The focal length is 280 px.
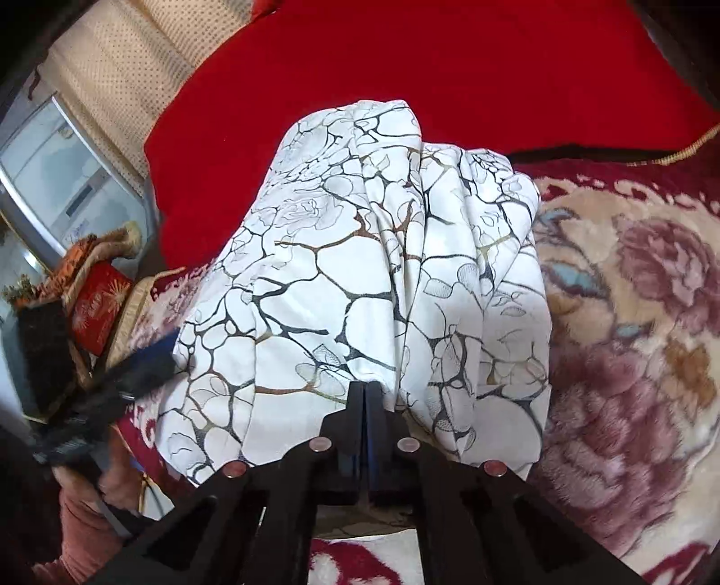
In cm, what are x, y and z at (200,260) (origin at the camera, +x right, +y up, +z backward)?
(-40.6, 13.8, -58.6)

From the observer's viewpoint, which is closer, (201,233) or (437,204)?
(437,204)

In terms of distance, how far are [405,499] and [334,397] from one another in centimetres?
5.7

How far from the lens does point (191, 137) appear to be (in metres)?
0.49

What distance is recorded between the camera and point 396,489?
0.06 meters

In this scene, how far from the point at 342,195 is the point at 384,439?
12.5cm

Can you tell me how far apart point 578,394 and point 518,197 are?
131 mm

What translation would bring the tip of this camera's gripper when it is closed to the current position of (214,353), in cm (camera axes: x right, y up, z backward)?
(-8.3, 1.7, -0.4)

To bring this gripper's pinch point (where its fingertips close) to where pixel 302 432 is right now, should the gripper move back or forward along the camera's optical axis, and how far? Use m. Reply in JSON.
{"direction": "back", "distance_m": 0.022}

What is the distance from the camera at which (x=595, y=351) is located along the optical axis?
0.13 m

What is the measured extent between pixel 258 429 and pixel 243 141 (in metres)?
0.55

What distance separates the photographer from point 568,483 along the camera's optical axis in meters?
0.10

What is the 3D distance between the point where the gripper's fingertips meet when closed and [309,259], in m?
0.07

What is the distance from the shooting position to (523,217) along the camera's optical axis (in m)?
0.15

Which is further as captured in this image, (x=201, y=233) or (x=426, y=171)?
(x=201, y=233)

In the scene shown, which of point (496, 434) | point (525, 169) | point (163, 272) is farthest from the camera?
point (163, 272)

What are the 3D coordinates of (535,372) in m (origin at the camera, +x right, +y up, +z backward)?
(0.087, -0.029, -0.120)

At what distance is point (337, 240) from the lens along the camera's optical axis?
0.13 m

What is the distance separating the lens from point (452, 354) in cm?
11.5

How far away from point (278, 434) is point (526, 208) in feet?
0.63

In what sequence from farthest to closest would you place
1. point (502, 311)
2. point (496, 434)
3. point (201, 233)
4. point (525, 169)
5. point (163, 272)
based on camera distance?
point (163, 272) → point (201, 233) → point (525, 169) → point (502, 311) → point (496, 434)

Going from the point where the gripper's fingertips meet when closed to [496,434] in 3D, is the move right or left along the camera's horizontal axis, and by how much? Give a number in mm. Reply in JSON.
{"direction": "right", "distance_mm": 61}

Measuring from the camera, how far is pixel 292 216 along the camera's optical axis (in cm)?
15.1

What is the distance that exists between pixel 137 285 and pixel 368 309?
98.3cm

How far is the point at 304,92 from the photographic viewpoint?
34.6 cm

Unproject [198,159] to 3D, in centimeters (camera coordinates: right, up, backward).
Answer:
(-41.3, 39.1, -50.9)

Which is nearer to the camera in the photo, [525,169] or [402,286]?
[402,286]
